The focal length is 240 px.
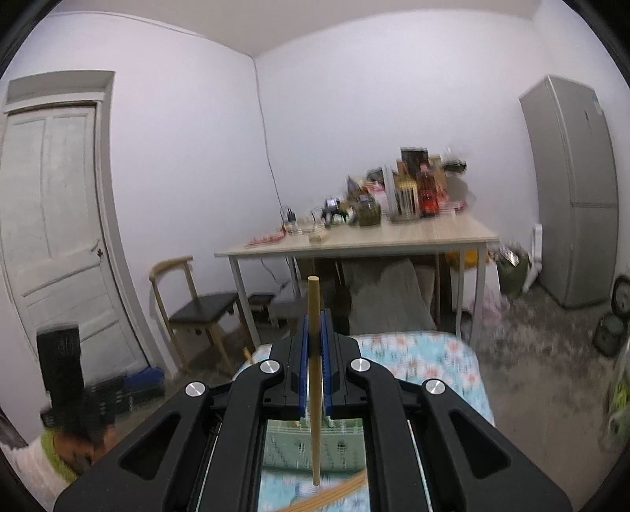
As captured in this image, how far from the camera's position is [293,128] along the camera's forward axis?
213.0 centimetres

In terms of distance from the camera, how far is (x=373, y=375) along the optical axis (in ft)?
0.24

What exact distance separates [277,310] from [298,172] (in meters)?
1.49

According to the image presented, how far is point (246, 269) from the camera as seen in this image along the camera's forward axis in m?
1.99

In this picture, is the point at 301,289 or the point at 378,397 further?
the point at 301,289

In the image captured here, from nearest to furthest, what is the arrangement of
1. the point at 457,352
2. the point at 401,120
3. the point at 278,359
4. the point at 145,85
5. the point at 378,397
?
the point at 378,397, the point at 278,359, the point at 457,352, the point at 145,85, the point at 401,120

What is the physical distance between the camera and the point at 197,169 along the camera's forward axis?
154.8 centimetres

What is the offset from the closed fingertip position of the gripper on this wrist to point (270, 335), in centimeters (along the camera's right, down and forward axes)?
(-30.3, 50.2, 153.7)

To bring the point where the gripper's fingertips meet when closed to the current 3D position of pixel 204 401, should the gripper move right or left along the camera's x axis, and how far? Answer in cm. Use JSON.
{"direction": "left", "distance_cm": 3.3}

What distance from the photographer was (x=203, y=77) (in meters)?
1.49

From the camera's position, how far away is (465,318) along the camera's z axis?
132.6 cm

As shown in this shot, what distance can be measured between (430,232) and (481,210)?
4.338 ft

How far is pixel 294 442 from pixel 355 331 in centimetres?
107.3

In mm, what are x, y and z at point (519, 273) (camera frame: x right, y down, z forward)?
(1545, 95, 1310)

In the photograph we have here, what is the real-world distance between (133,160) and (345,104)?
1.77 m

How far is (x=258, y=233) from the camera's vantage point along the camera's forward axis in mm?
2162

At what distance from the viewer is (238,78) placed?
1874 mm

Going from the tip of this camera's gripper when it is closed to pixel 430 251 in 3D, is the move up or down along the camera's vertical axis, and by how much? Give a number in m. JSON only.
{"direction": "up", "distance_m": 0.068}

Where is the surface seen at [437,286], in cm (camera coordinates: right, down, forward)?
(78.4, 16.2, 137.0)

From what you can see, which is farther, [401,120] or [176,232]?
[401,120]

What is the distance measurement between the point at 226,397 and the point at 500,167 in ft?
7.37

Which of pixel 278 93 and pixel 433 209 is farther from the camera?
pixel 278 93

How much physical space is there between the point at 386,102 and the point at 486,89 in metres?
0.94

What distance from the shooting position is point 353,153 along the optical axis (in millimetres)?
1949

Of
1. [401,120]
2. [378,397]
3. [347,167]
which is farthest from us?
[347,167]

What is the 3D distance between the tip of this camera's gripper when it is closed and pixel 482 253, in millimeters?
780

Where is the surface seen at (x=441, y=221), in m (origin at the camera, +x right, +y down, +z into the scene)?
(0.581, -0.177, 0.975)
